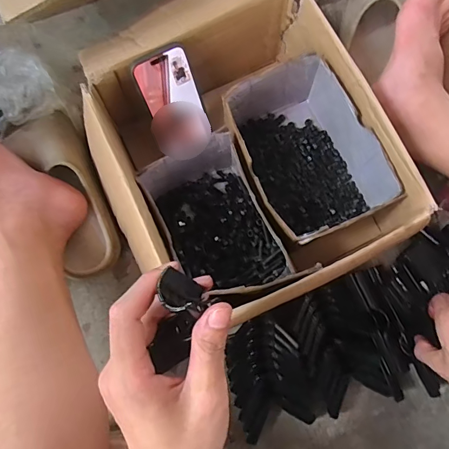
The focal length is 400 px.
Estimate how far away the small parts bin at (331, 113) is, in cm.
51.3
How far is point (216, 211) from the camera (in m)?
0.452
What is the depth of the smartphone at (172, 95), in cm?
50.3
